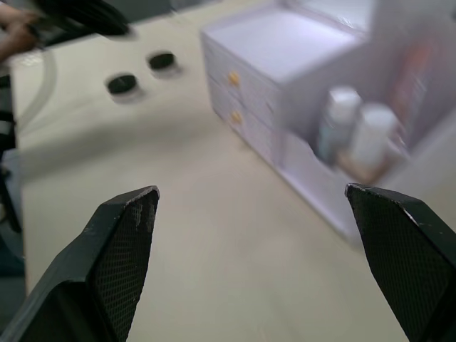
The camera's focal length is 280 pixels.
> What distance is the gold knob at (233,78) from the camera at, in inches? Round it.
The gold knob at (233,78) sits about 13 inches away.
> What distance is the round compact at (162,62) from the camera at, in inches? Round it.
The round compact at (162,62) sits about 21 inches away.
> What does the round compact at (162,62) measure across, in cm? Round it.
About 5 centimetres across.
